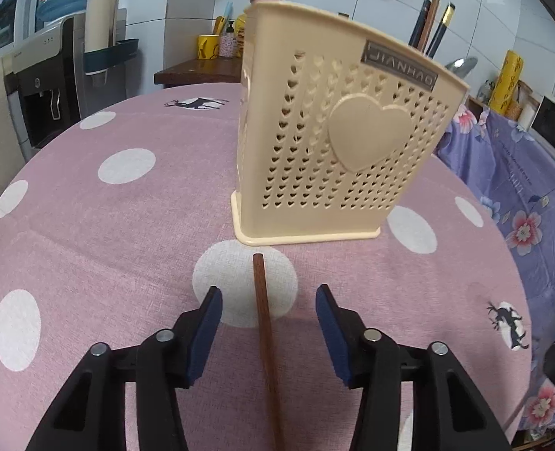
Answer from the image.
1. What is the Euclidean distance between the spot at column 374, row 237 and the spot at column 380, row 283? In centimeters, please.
About 4.7 cm, straight-line.
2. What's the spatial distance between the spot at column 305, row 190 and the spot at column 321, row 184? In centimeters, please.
1.1 cm
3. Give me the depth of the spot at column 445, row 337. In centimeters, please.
I'd estimate 14.5 cm.
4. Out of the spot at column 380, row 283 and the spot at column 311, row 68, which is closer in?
The spot at column 311, row 68, it seems.
